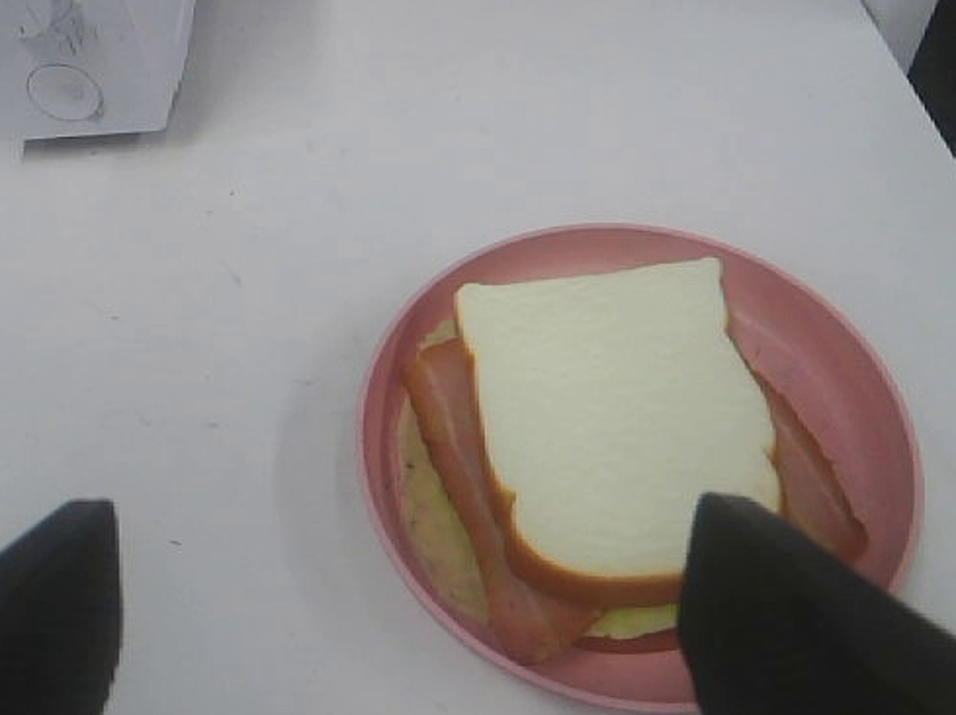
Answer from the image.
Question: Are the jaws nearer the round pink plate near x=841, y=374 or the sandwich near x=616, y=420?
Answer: The sandwich.

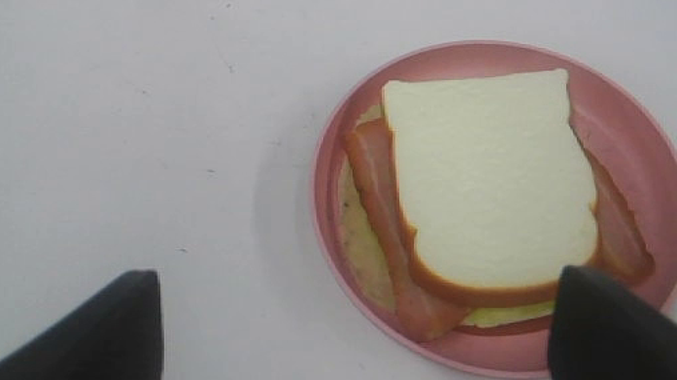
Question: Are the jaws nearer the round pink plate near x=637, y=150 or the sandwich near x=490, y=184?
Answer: The sandwich.

